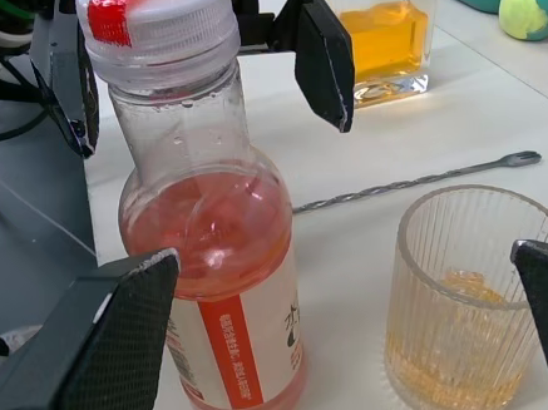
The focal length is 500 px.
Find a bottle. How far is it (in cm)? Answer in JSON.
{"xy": [203, 194], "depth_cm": 15.0}
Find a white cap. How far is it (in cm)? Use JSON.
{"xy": [167, 35], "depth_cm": 11.2}
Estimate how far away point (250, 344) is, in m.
0.185
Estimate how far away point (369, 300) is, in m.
0.287
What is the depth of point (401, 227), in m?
0.203
